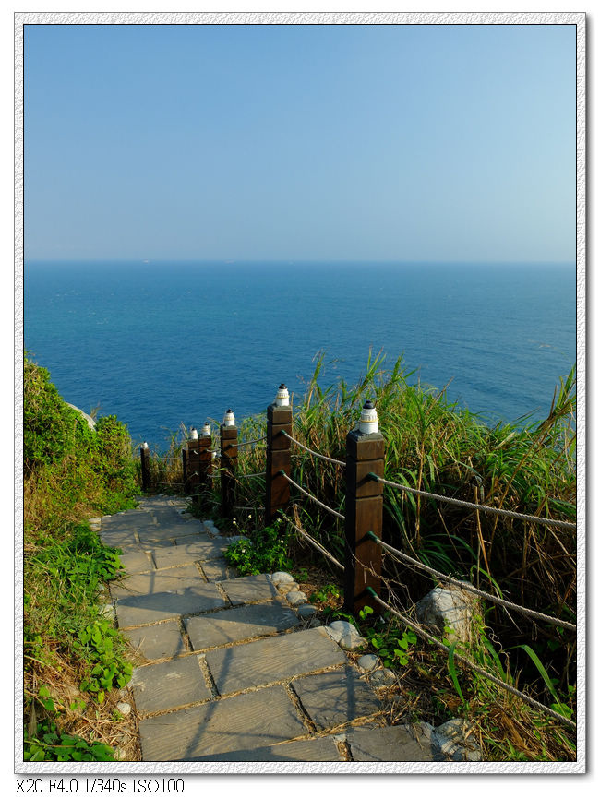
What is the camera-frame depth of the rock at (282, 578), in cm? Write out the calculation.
Edge pixels: (271, 581), (292, 576)
Physical span parallel to the image plane ≈ 14.6 cm
Apparent span = √((292 - 271)² + (581 - 576)²) = 22 px
Focal length ≈ 540 px
Distance = focal length · physical span / apparent span = 540 · 14.6 / 22 = 358.4 cm
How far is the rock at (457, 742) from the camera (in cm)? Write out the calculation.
Edge pixels: (433, 730), (482, 759)
Physical span parallel to the image plane ≈ 22.0 cm
Apparent span = √((482 - 433)² + (759 - 730)²) = 57 px
Distance = focal length · physical span / apparent span = 540 · 22.0 / 57 = 208.4 cm
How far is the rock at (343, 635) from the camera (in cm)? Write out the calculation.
Edge pixels: (333, 621), (358, 649)
Physical span parallel to the image plane ≈ 19.6 cm
Apparent span = √((358 - 333)² + (649 - 621)²) = 38 px
Distance = focal length · physical span / apparent span = 540 · 19.6 / 38 = 278.5 cm
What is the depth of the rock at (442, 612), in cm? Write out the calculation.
Edge pixels: (415, 606), (477, 606)
Physical span parallel to the image plane ≈ 30.6 cm
Apparent span = 477 - 415 = 62 px
Distance = focal length · physical span / apparent span = 540 · 30.6 / 62 = 266.5 cm
